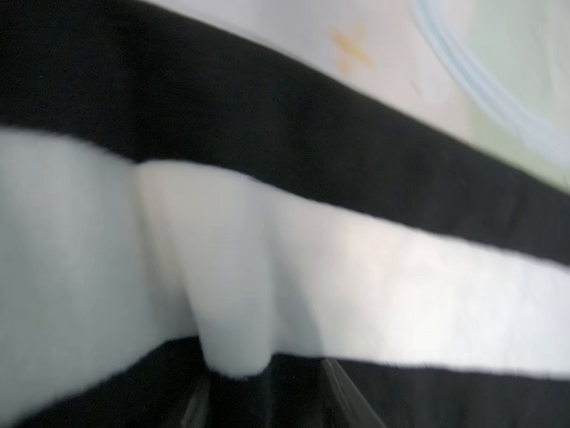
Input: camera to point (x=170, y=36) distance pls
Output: 9.1 centimeters
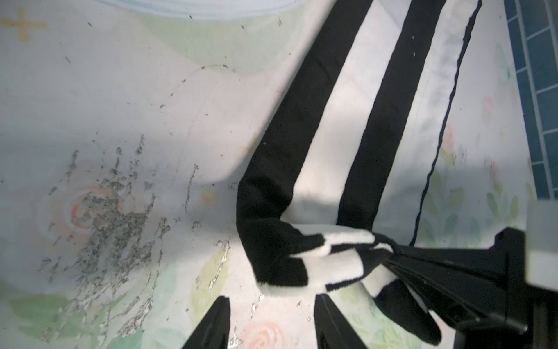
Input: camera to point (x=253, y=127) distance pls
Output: 19.9 centimeters
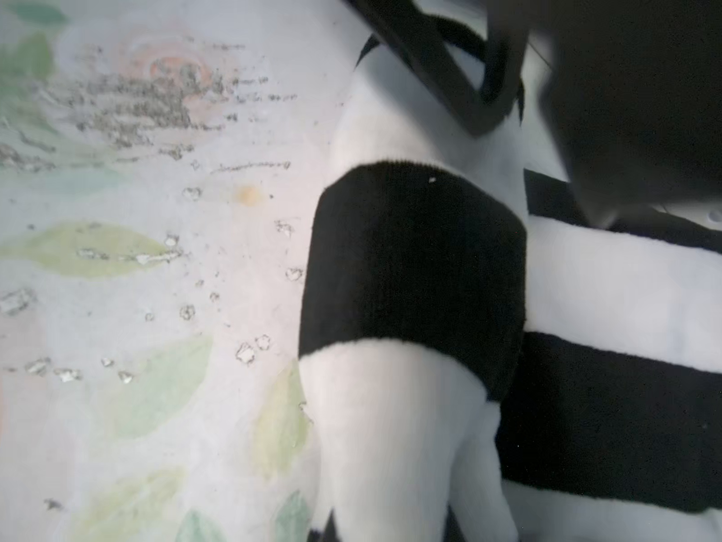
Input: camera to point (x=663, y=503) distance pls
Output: 12.1 centimeters
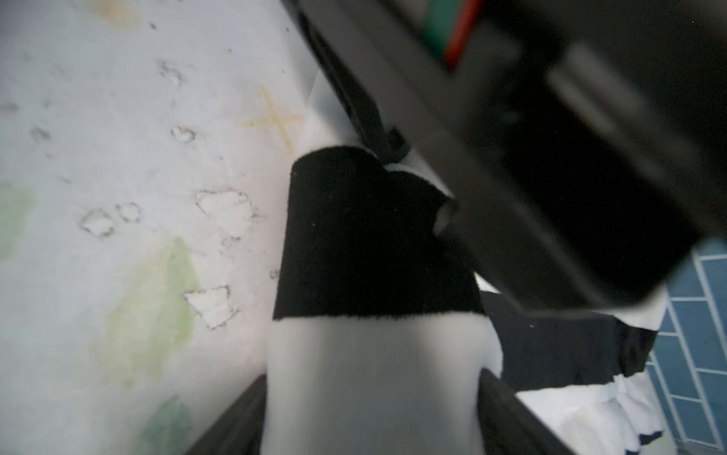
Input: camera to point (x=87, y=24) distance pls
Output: 9.2 centimeters
